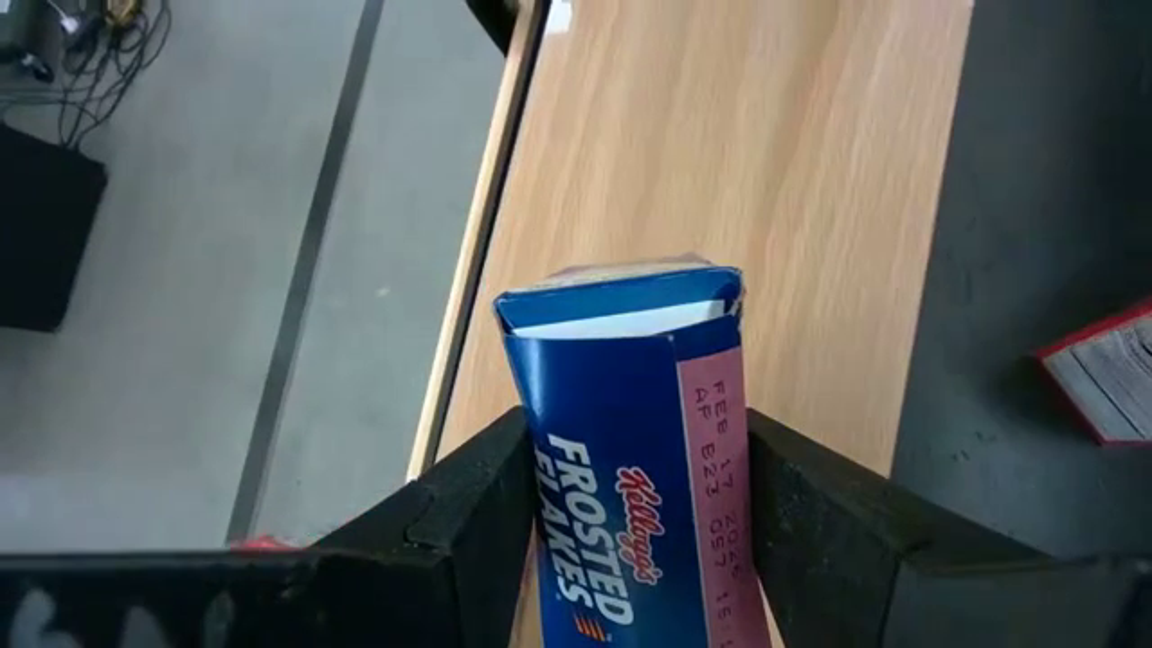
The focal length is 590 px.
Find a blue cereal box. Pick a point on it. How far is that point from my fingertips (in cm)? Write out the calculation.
Where the fingertips would meet: pixel (635, 431), depth: about 11.0 cm
Blue cereal box: pixel (621, 333), depth: about 8.3 cm
Ahead = object depth - fingertip depth = 8.3 - 11.0 = -2.7 cm
Right of the fingertips: about -0.4 cm
Down from the fingertips: about -1.8 cm
Straight-line distance = sqrt(ahead^2 + right^2 + down^2) = sqrt((-2.7)^2 + (-0.4)^2 + (-1.8)^2) = 3.3 cm
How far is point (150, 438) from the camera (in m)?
1.70
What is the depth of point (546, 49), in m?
0.31
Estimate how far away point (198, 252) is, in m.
1.75
